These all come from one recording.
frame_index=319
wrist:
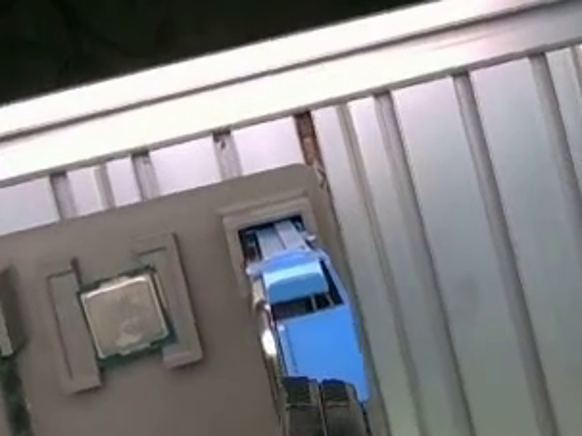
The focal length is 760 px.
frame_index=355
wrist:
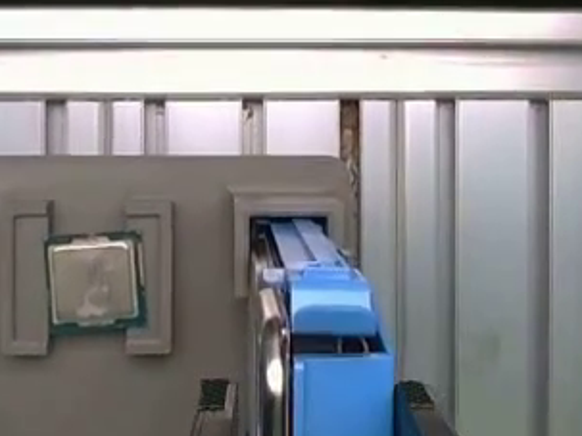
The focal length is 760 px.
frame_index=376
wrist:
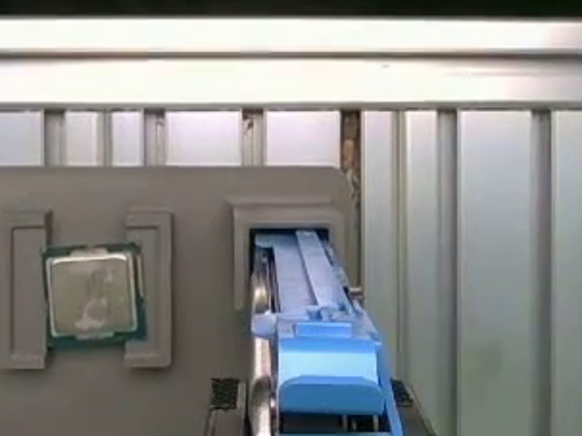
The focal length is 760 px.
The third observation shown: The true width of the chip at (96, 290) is 0.035 m.
